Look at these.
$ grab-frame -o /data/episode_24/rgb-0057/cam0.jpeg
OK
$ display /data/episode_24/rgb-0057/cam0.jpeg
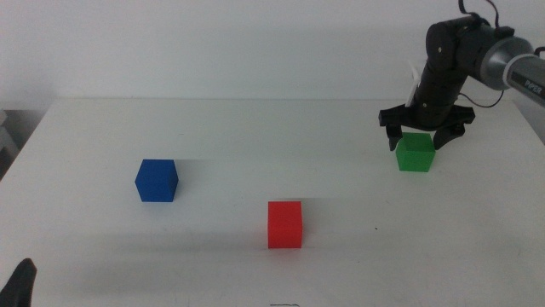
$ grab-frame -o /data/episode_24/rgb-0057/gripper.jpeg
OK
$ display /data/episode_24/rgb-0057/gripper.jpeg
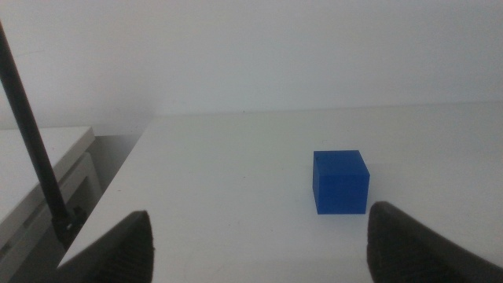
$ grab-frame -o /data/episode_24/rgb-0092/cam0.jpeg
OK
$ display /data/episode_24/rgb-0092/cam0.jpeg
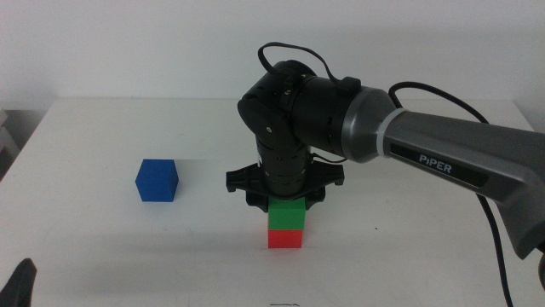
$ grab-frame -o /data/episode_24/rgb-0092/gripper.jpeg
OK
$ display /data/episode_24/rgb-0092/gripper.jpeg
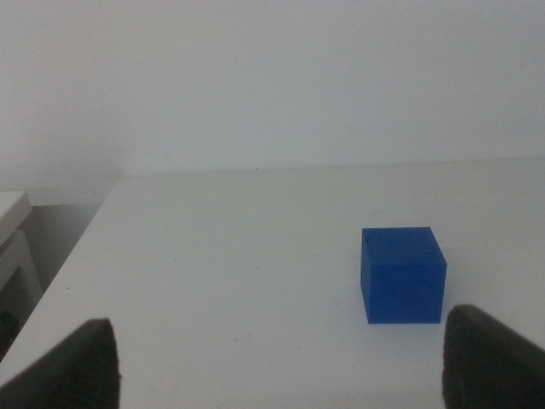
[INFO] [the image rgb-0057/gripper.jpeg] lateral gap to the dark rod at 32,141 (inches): left 10.2
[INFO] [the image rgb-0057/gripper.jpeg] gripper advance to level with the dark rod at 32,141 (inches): 11.5
